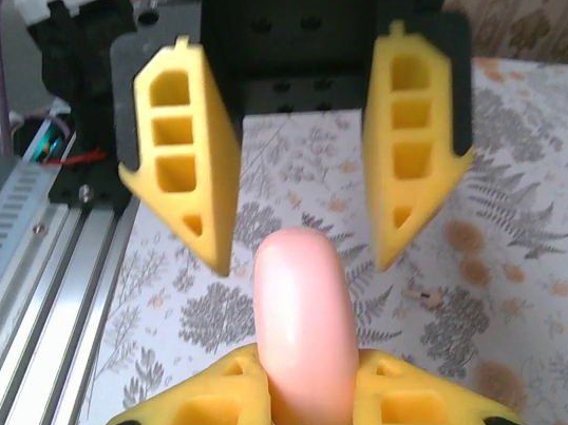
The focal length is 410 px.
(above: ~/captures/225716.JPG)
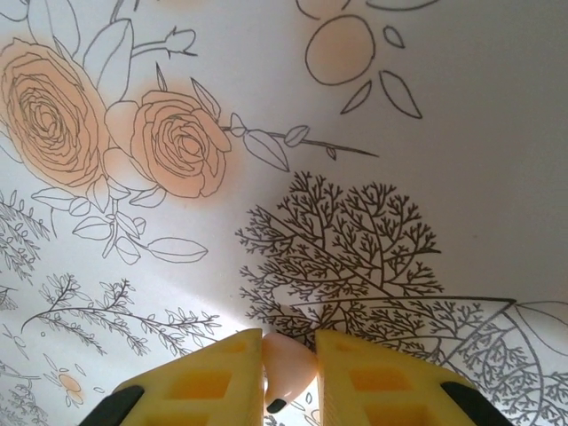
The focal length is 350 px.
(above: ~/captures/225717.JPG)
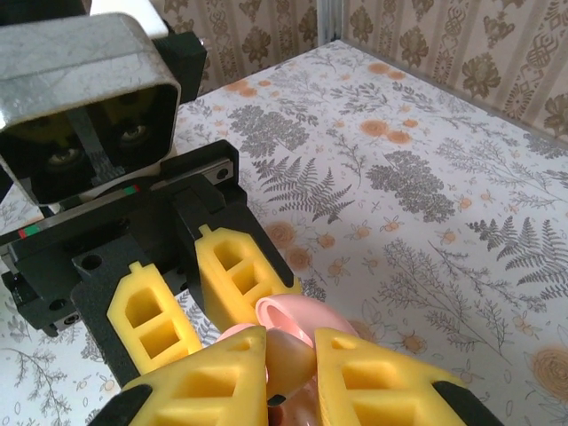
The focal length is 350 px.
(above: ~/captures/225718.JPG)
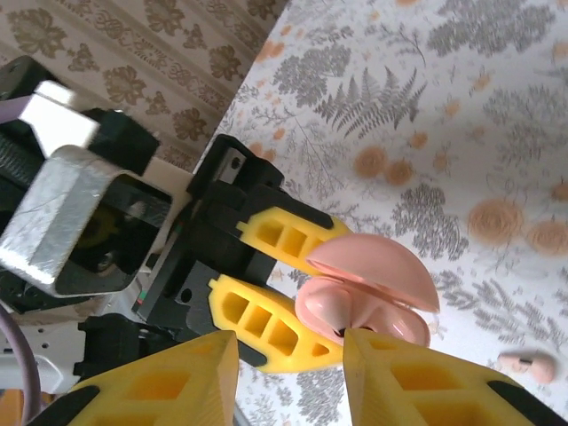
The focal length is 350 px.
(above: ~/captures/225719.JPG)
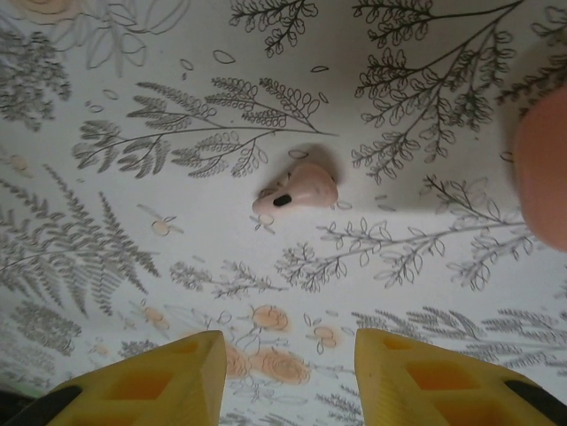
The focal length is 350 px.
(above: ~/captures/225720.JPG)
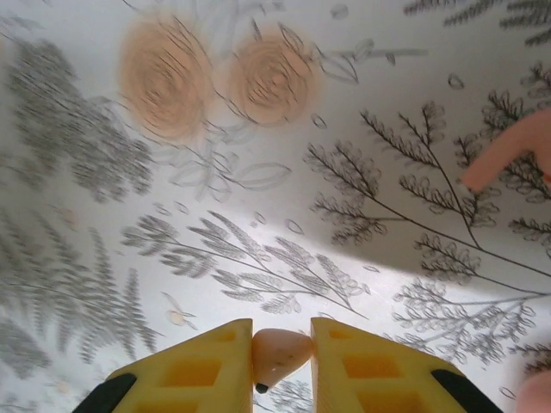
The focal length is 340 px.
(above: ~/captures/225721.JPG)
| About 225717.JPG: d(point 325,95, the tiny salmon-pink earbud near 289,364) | 7 centimetres |
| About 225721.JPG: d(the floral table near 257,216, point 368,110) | 5 centimetres |
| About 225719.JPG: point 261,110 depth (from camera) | 58 centimetres |
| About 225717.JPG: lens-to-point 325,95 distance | 7 centimetres |
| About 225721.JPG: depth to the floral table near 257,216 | 12 centimetres |
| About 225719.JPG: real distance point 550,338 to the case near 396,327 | 20 centimetres |
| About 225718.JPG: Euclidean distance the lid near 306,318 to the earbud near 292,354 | 2 centimetres |
